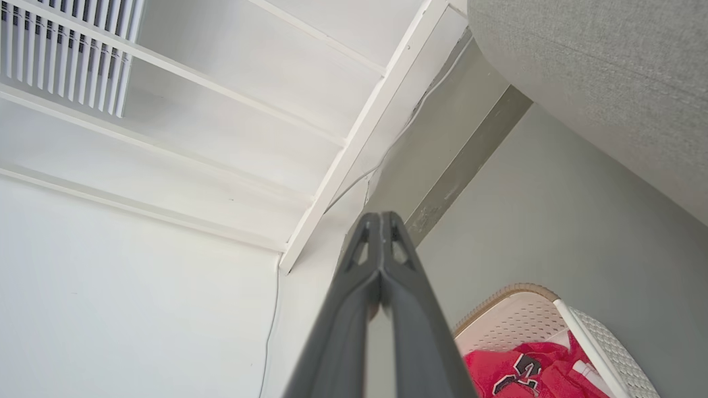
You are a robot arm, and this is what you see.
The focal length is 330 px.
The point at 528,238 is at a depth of 56.7 cm.
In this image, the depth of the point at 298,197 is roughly 90.8 cm.
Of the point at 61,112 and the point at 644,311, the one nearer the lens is the point at 644,311.
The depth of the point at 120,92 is 75.8 cm.
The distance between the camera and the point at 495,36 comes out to 32.7 cm.
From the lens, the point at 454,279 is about 70.0 cm away.
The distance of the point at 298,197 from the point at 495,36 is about 67.1 cm.
